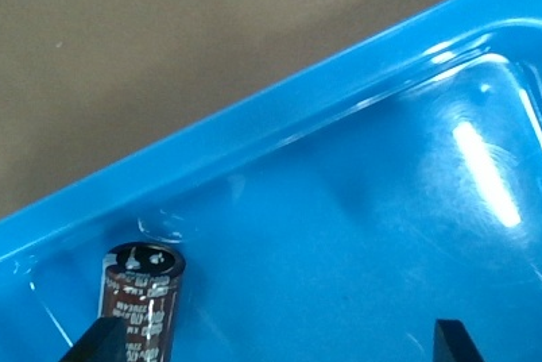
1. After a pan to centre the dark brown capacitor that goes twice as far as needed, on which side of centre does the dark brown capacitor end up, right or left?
right
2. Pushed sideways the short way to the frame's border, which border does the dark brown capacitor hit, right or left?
left
